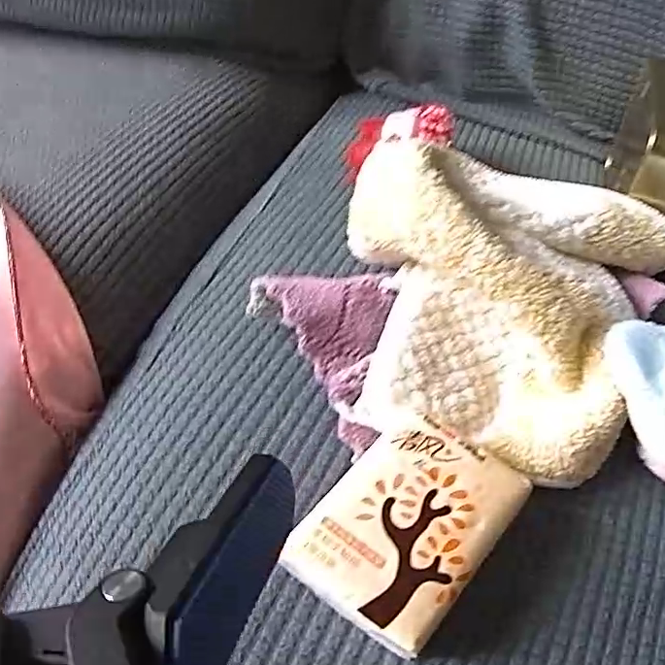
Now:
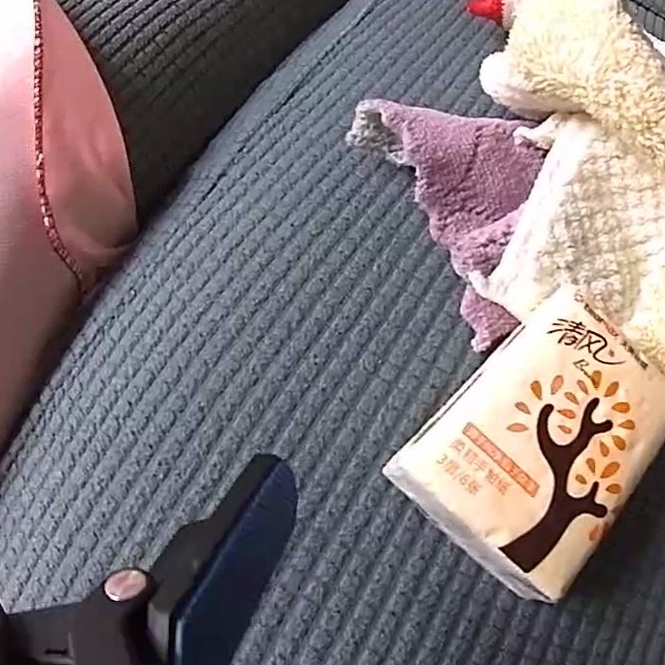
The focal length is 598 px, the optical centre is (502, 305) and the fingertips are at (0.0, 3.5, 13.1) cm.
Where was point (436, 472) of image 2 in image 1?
[302, 554]
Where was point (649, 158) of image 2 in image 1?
[474, 286]
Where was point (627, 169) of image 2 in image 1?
[468, 297]
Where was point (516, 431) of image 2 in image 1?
[364, 519]
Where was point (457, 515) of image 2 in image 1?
[322, 587]
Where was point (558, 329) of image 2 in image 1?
[400, 438]
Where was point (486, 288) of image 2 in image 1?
[352, 415]
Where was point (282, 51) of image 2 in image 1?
[206, 241]
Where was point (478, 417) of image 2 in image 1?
[333, 512]
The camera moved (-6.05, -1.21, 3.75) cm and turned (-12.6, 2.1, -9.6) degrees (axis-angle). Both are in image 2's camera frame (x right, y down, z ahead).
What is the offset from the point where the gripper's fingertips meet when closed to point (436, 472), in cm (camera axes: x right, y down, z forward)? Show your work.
In image 1: (302, 554)
Lens distortion: too large to triangulate
Estimated depth: about 13.7 cm
Right of the camera = (x - centre x) * depth / focal length = (436 - 502) * 13.7 / 598 = -1.5 cm
Down from the camera = (y - centre y) * depth / focal length = (472 - 305) * 13.7 / 598 = 3.8 cm
From the fingertips = (right, down, depth) - fingertips = (-1.5, 3.8, 13.7) - (0.0, 3.5, 13.1) = (-1.5, 0.3, 0.6) cm
Between the fingers? maybe
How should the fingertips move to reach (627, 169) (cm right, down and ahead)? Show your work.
In image 1: (468, 297)
Lens distortion: small
With the camera's turn undone = (468, 297) rotated by (12.6, -2.1, 9.6) degrees = (458, 156)
Parallax in x = 458 - 627 = -169 px
Pixels from centre = 458 - 502 = -44 px
Depth = (focal length * move right - pixels from centre * move ahead) / parallax = (598 * (-6.05) - (-44) * 3.75) / (-169) = (-3617.9 - (-165)) / (-169) = -3452.9 / (-169) = 20.4 cm
Right of the camera: about 4.5 cm
Down from the camera: about -4.8 cm
From the fingertips = (right, down, depth) - fingertips = (4.5, -4.8, 20.4) - (0.0, 3.5, 13.1) = (4.5, -8.3, 7.3) cm
Between the fingers? no
